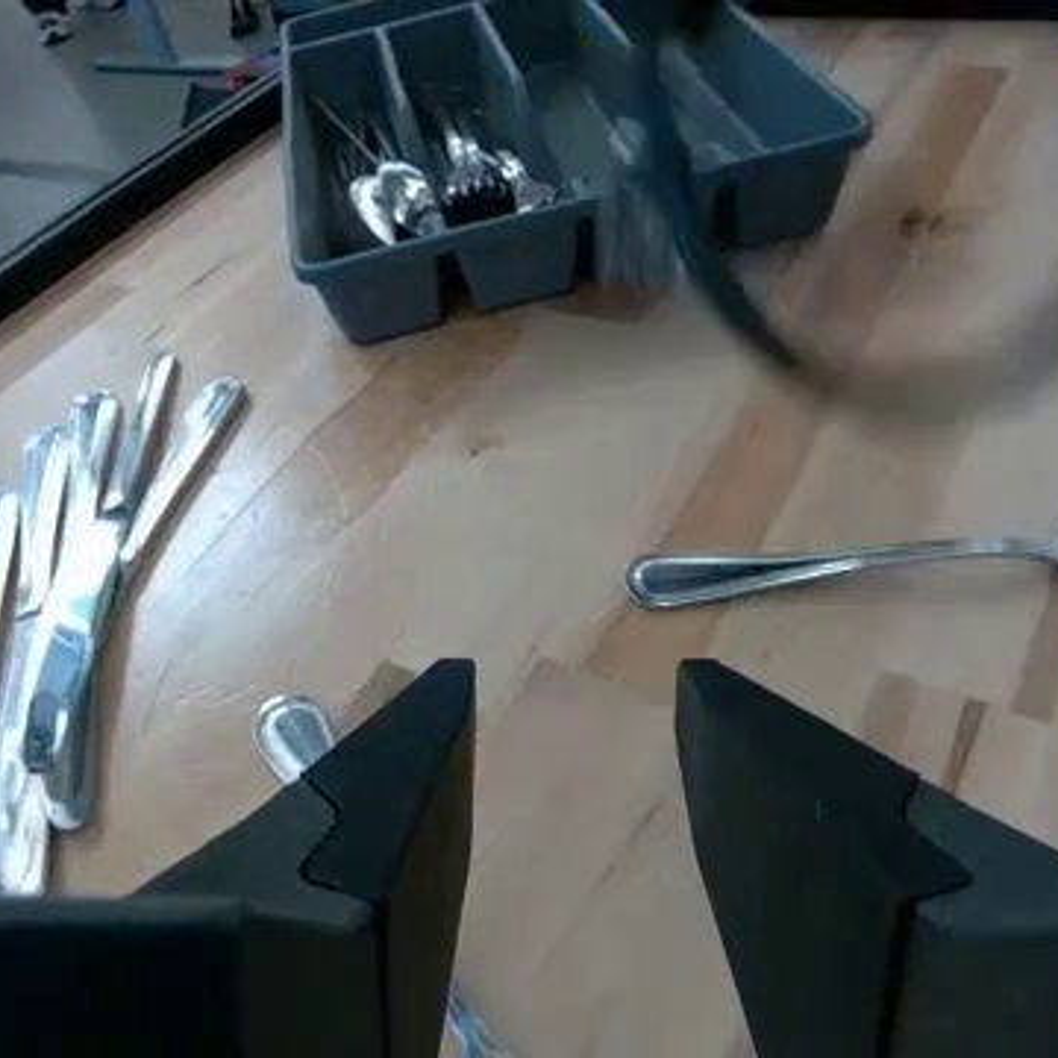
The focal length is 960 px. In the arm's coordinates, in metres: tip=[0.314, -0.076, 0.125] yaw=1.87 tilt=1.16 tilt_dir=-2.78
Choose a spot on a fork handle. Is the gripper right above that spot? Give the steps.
Fork handle: at (677, 583)
Where the gripper would land: below the picture
Offset right in the picture ~ 0.027 m
Offset up in the picture ~ 0.132 m
Picture right, in the arm's axes = (cos(yaw), sin(yaw)) = (cos(1.87), sin(1.87)) = (-0.295, 0.956)
Picture up, in the arm's axes = (-sin(yaw), cos(yaw)) = (-0.956, -0.295)
Move = offset right * picture right + offset up * picture up = 0.027 * (-0.295, 0.956) + 0.132 * (-0.956, -0.295) = (-0.134, -0.013) m
Target = tip + move = (0.314, -0.076) + (-0.134, -0.013) = (0.180, -0.089) m
Distance to move = sqrt((-0.134)**2 + (-0.013)**2) = 0.135 m
Lined up (within 0.02 m)? 0.135 >= 0.02, so no
